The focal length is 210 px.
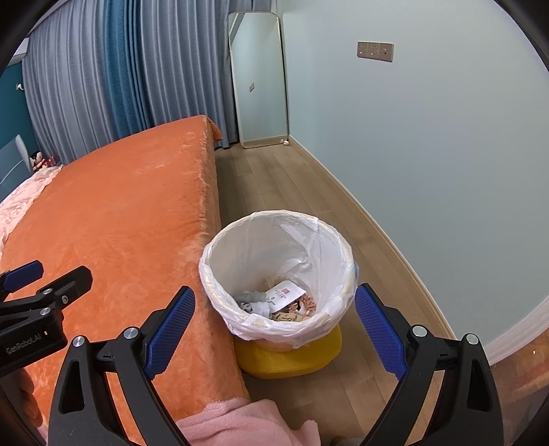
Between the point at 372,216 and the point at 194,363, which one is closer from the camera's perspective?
the point at 194,363

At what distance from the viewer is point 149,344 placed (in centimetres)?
6.6

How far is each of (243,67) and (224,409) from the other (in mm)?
2213

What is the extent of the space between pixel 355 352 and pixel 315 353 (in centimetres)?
33.3

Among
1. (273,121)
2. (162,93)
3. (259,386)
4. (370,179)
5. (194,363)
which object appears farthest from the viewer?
(273,121)

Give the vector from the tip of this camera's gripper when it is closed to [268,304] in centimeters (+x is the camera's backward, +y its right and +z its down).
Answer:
(-31.9, -1.7, 12.6)

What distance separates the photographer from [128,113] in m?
1.414

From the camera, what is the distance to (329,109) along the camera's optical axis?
120.9 centimetres

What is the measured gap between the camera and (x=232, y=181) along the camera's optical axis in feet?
4.980

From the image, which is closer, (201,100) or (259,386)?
(259,386)

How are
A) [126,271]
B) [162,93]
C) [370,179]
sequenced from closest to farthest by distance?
[126,271] → [370,179] → [162,93]

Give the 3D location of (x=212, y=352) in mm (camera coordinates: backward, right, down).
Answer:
(-284, -99, 190)

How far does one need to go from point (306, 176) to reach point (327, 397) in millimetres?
1397

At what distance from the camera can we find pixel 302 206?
129.3cm

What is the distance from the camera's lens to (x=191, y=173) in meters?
0.658

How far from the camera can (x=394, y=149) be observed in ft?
2.612

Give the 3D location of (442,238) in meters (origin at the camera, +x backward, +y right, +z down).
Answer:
(-0.643, 0.648, 0.030)

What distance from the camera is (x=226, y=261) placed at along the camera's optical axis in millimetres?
413

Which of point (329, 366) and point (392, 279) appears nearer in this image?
point (329, 366)

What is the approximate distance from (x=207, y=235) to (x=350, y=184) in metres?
1.011

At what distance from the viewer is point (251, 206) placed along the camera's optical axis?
129.7 centimetres

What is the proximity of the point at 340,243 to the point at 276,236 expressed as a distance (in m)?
0.151

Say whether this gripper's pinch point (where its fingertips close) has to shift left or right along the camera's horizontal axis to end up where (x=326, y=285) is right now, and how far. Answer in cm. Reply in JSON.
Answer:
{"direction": "right", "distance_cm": 10.5}

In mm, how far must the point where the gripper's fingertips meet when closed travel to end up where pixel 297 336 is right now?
176

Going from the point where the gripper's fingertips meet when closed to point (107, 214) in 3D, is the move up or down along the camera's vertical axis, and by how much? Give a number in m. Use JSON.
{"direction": "up", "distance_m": 0.087}

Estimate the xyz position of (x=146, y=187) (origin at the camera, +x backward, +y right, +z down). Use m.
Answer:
(-0.606, -0.432, -0.144)

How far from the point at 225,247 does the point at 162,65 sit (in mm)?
1930
